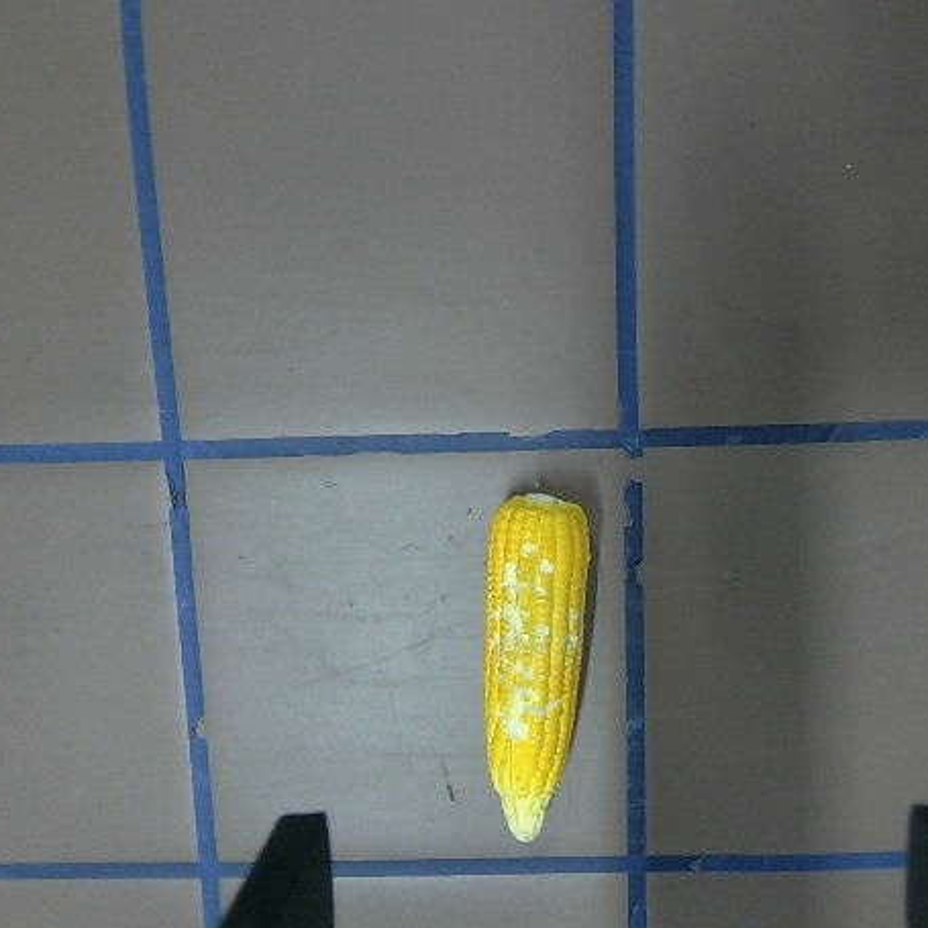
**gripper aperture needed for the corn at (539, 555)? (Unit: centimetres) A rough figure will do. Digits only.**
5

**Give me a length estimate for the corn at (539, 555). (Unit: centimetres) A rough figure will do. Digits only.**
17

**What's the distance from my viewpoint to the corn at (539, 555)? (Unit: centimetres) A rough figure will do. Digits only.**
45

